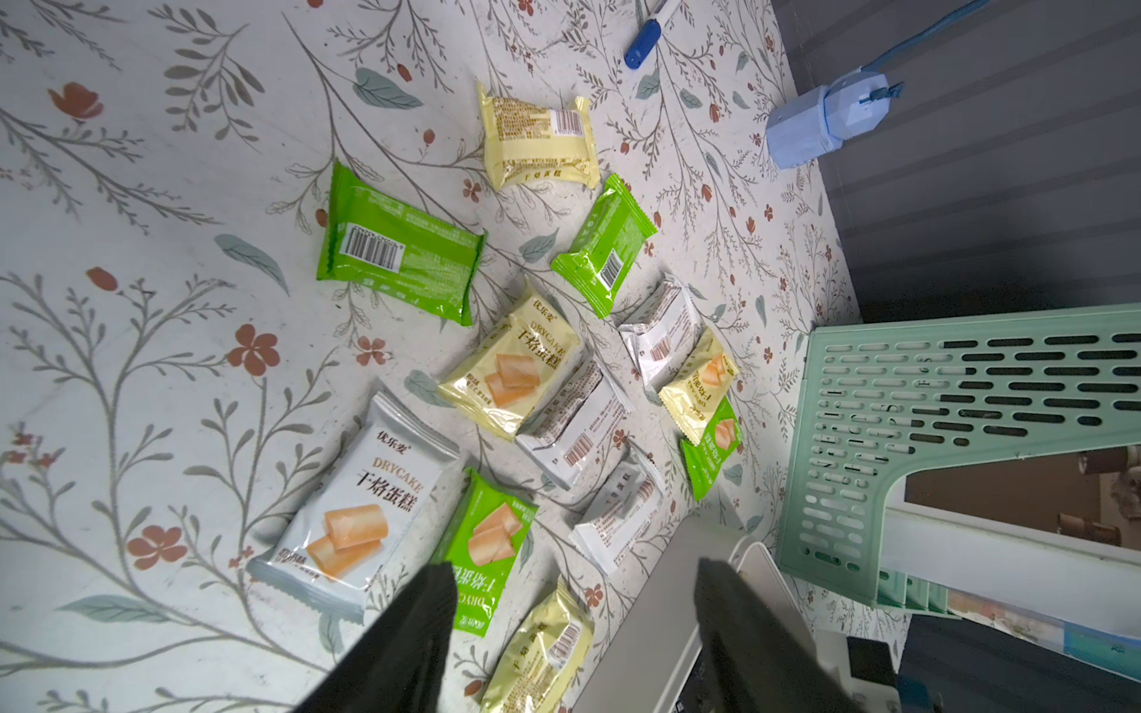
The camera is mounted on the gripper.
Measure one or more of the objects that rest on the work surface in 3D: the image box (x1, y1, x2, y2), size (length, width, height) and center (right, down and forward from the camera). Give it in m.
- yellow snack packet: [438, 281, 580, 440]; [0.075, 0.047, 0.022]; [-0.035, 0.004, 0.236] m
- yellow snack packet: [477, 84, 601, 191]; [0.075, 0.049, 0.025]; [-0.019, -0.123, 0.250] m
- white snack packet: [570, 443, 666, 575]; [0.074, 0.041, 0.025]; [0.033, 0.100, 0.282] m
- green snack packet: [551, 173, 657, 318]; [0.084, 0.047, 0.018]; [0.025, -0.074, 0.284] m
- white snack packet: [618, 273, 703, 395]; [0.081, 0.070, 0.026]; [0.075, -0.015, 0.314] m

